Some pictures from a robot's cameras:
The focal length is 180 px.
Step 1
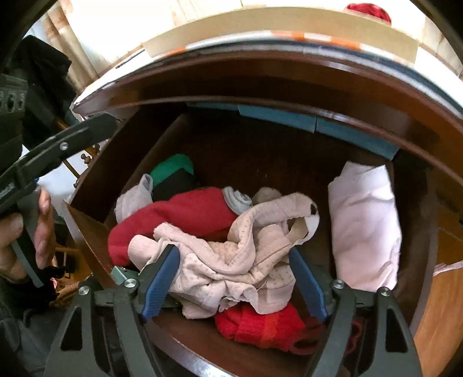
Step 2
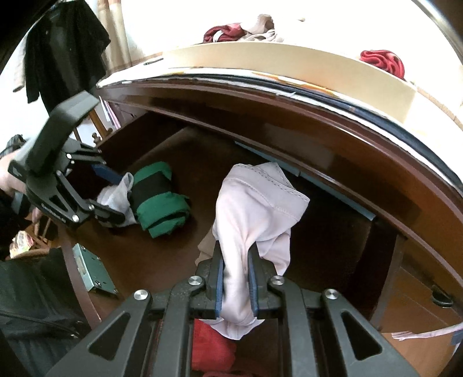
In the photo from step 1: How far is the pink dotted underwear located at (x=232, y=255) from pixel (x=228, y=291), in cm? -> 2.6
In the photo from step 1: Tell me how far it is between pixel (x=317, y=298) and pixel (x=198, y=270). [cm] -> 7.4
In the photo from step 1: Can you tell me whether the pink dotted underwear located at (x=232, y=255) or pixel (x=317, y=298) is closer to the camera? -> pixel (x=317, y=298)
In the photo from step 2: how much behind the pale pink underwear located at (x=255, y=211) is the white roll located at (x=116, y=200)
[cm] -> 8.6
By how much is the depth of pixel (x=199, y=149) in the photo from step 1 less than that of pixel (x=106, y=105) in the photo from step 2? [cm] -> 19.2
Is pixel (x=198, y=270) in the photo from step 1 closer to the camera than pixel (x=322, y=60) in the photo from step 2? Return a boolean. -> false
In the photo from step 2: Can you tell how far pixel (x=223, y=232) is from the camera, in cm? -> 9.8
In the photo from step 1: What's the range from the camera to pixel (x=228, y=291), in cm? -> 10.9
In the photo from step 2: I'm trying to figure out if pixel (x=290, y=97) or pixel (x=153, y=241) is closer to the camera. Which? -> pixel (x=290, y=97)
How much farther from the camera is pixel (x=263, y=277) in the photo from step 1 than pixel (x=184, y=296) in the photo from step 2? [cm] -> 4.9
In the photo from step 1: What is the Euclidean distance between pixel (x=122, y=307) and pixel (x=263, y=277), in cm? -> 8.9
